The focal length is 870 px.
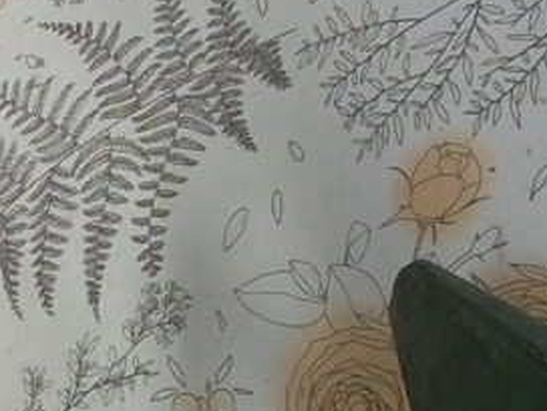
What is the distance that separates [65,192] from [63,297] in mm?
32

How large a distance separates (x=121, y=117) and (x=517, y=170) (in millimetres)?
116

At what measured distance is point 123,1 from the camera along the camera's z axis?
0.878 feet

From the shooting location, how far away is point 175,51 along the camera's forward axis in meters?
0.255

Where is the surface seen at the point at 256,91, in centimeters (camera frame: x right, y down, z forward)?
(-0.5, -3.1, 23.9)

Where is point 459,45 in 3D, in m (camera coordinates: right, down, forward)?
(0.044, -0.039, 0.216)

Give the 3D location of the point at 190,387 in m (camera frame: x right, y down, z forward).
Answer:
(-0.023, 0.048, 0.232)

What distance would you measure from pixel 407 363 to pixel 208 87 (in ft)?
0.400

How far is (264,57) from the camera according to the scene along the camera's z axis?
240mm

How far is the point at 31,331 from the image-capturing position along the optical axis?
0.853ft

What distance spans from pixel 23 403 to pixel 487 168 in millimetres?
150

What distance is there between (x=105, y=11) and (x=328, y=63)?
81mm

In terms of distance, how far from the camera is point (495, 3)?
0.701ft

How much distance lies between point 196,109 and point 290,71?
0.030 m

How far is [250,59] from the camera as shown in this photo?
0.795 ft

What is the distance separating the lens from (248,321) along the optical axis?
8.99 inches

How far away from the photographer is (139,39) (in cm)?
26.1

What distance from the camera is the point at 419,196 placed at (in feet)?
0.701
